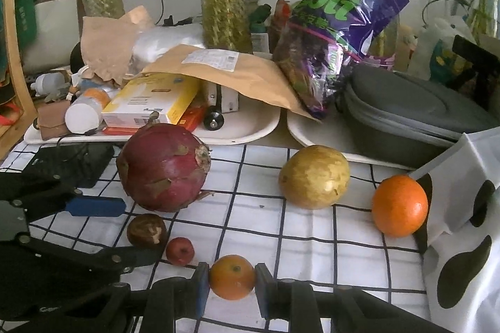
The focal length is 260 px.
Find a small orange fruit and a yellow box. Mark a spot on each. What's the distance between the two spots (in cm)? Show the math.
Small orange fruit: at (231, 277), depth ≈ 12.5 cm
Yellow box: at (150, 102), depth ≈ 30.2 cm
Gap in the image plane ≈ 19.5 cm
Depth gap = 30.2 - 12.5 = 17.7 cm
Distance = √(gap in the image plane² + depth gap²) = √(19.5² + 17.7²) = 26.3 cm
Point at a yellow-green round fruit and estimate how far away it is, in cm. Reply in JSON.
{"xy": [314, 178], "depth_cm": 19.3}
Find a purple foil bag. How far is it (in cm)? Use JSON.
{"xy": [333, 42], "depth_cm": 23.1}
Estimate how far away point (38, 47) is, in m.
0.581
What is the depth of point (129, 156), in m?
0.189
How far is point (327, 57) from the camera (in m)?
0.243
